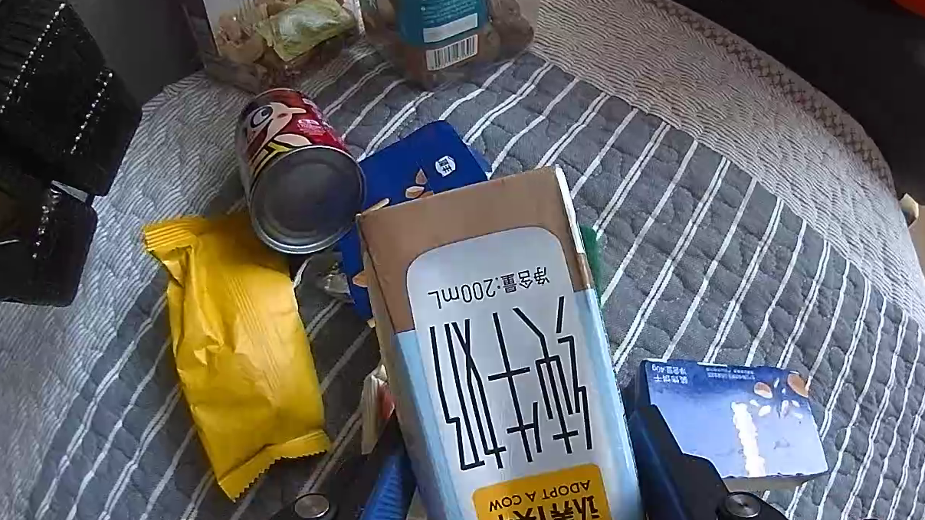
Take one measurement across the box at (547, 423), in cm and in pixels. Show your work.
Real size ≈ 4.5 cm
Edges: (411, 457), (622, 406)
Size in the image = √((622 - 411)² + (457 - 406)²) = 217 px
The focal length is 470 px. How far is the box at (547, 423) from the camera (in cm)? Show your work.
Distance = focal length × real size / size in the image = 470 × 4.5 / 217 = 9.7 cm
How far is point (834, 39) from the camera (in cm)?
27.1
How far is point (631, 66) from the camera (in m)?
0.277
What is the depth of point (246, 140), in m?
0.181
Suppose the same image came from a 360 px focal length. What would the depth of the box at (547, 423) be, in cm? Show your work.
Distance = focal length × real size / size in the image = 360 × 4.5 / 217 = 7.5 cm
